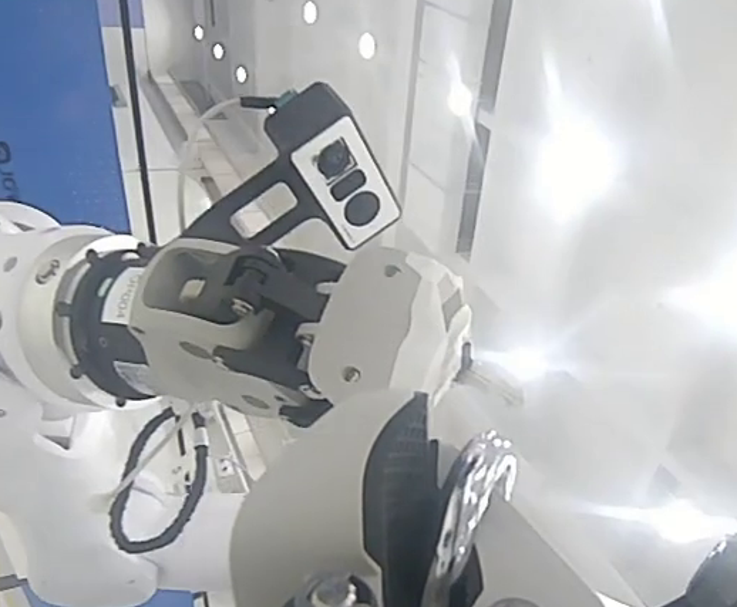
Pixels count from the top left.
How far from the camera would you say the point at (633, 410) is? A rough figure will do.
4.9 meters

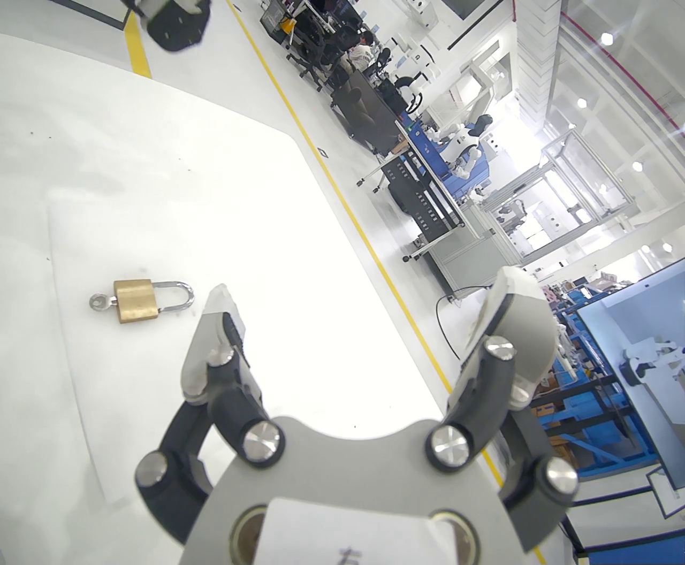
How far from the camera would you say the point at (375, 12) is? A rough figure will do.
5.2 meters

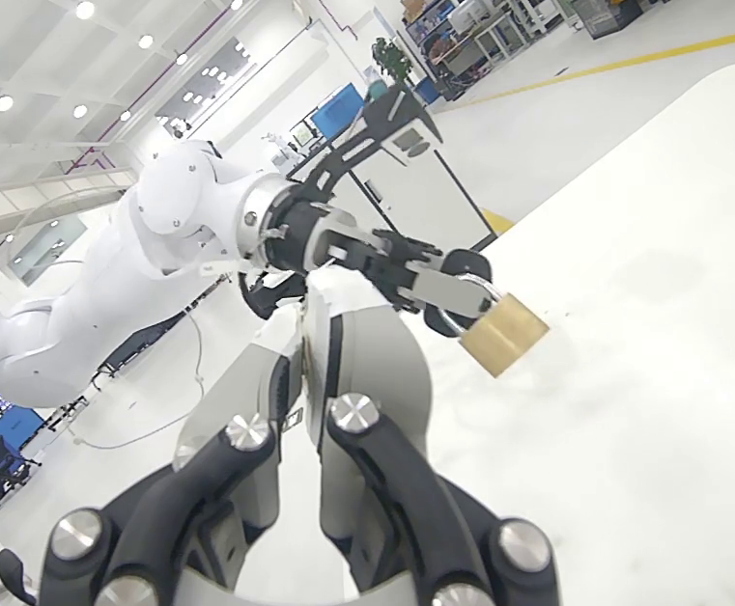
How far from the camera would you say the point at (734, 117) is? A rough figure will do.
0.5 meters

